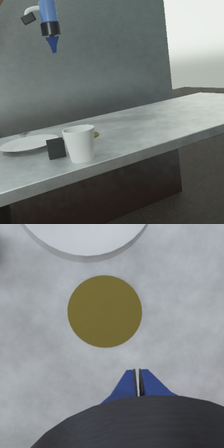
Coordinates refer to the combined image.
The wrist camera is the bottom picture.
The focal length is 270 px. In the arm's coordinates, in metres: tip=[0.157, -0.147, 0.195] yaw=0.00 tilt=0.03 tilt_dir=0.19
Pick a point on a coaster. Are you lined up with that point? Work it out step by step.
Coaster: pixel (104, 311)
Where the gripper would land: (119, 277)
Offset right in the picture ~ -0.022 m
Offset up in the picture ~ -0.045 m
Picture right, in the arm's axes = (cos(yaw), sin(yaw)) = (cos(0.00), sin(0.00)) = (1.000, 0.000)
Picture up, in the arm's axes = (-sin(yaw), cos(yaw)) = (0.000, 1.000)
Move = offset right * picture right + offset up * picture up = -0.022 * (1.000, 0.000) + (-0.045) * (0.000, 1.000) = (-0.022, -0.045) m
Goal = tip + move = (0.157, -0.147) + (-0.022, -0.045) = (0.135, -0.192) m
Distance to move = sqrt((-0.022)**2 + (-0.045)**2) = 0.050 m
Lined up (within 0.02 m)? 0.050 >= 0.02, so no
